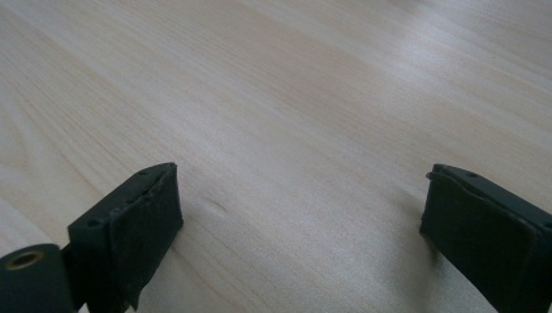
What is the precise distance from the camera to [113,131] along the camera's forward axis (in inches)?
4.62

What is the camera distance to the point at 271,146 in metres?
0.115

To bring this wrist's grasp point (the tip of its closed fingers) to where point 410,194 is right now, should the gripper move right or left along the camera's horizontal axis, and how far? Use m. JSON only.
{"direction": "right", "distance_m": 0.042}

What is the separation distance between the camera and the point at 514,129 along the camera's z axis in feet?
0.392

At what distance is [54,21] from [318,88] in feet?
0.472

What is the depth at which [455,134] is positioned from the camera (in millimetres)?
118

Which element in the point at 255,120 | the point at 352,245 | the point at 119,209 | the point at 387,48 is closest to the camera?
the point at 119,209

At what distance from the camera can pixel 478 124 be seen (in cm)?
12.1

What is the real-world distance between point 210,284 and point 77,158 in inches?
2.89

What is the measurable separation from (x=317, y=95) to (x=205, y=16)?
7.8cm

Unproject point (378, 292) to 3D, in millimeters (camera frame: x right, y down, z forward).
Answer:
(33, 44, 91)

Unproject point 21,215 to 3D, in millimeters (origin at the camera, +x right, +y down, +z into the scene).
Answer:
(-91, 21, 101)

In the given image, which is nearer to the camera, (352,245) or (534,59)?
(352,245)

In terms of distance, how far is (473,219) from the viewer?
0.228ft

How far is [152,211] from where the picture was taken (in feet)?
0.231

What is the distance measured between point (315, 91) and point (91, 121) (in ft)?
0.321

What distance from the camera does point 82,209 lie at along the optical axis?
10.2 centimetres

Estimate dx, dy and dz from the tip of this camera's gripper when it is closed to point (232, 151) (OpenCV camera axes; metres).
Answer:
(-0.026, -0.010, 0.001)

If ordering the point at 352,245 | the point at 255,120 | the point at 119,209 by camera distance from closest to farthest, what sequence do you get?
the point at 119,209, the point at 352,245, the point at 255,120

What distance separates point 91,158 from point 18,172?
0.027m

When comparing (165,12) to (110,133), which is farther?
(165,12)

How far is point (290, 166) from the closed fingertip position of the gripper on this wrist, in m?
0.006

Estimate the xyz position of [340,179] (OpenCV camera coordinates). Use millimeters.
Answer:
(25, 8, 109)

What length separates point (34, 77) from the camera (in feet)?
0.428

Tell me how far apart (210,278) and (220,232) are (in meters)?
0.015

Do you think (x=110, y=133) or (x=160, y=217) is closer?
(x=160, y=217)

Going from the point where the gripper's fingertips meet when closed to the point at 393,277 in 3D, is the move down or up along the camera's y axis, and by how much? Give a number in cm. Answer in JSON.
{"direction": "down", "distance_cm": 3.1}
